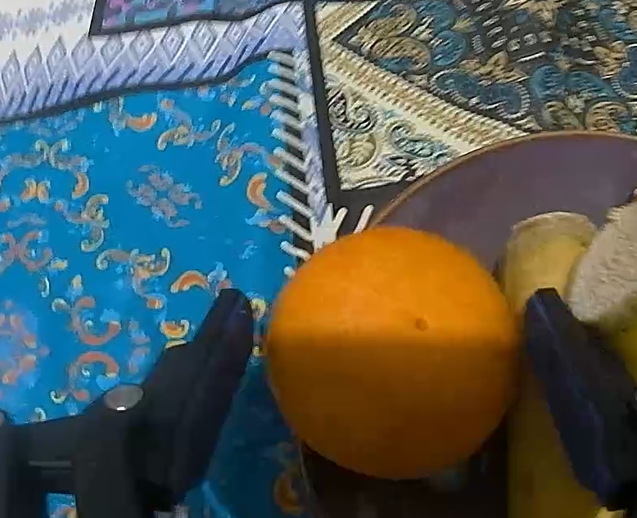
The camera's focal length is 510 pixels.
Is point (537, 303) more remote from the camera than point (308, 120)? No
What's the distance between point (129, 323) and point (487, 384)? 123 millimeters
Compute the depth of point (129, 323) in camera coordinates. 170 millimeters
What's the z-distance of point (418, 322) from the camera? 99 millimeters
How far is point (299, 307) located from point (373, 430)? 30 millimeters
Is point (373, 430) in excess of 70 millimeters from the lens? Yes
